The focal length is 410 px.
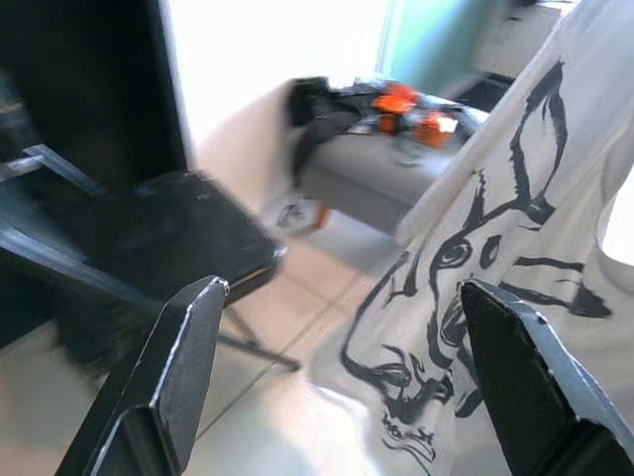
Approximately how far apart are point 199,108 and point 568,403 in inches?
37.15

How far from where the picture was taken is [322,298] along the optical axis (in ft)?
3.66

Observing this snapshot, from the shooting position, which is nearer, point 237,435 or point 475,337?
point 475,337

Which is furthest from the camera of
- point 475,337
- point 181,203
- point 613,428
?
point 181,203

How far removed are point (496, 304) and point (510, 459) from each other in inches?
1.25

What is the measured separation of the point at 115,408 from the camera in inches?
2.57

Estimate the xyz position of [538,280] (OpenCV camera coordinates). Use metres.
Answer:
(0.185, 0.037, 0.346)

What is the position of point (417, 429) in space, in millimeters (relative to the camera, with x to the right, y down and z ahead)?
(116, 236, 493)

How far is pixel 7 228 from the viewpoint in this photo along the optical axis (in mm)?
352

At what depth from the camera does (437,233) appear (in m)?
0.43

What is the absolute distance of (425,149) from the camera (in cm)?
104.1

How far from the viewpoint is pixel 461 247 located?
0.41m

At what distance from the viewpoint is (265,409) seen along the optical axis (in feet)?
2.94

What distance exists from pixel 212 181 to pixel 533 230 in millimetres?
674

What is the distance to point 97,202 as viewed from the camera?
80.7 centimetres

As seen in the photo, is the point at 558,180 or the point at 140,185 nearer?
the point at 558,180

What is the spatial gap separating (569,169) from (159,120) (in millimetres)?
785

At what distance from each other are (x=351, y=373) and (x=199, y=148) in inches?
26.37

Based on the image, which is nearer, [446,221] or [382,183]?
[446,221]

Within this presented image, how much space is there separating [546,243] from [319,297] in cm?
82.0

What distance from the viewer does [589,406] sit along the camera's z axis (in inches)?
2.57

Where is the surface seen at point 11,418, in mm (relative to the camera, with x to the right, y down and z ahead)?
(-643, 377, 830)

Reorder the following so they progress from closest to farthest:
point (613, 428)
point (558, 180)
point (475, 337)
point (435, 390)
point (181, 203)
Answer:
point (613, 428) < point (475, 337) < point (558, 180) < point (435, 390) < point (181, 203)
